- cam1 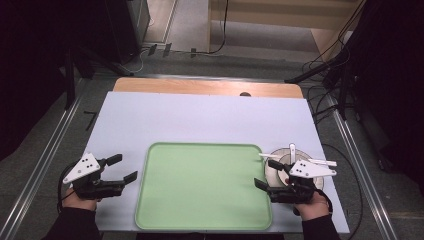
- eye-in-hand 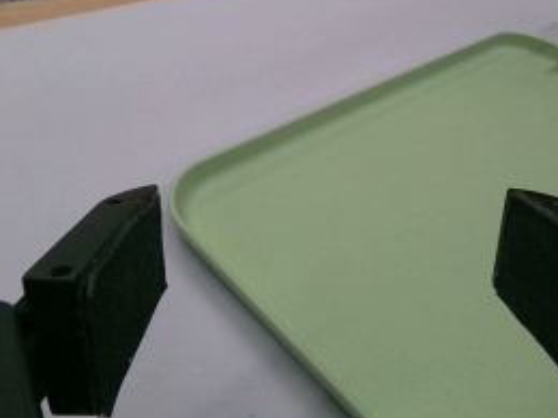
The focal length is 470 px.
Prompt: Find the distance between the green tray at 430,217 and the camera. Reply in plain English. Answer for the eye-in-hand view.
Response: It's 0.248 metres away.

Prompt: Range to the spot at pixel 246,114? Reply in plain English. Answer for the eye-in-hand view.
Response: Roughly 0.304 metres.

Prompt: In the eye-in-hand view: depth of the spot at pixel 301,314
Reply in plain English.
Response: 0.198 metres or so.

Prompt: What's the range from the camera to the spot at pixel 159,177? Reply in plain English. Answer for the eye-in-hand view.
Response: The depth is 0.255 metres.

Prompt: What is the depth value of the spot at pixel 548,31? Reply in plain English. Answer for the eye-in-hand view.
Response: The spot at pixel 548,31 sits about 0.454 metres away.

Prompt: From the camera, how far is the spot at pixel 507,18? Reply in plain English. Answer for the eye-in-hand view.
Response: Around 0.467 metres.

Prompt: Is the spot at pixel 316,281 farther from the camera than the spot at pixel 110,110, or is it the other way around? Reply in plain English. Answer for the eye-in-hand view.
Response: The spot at pixel 110,110 is further away.

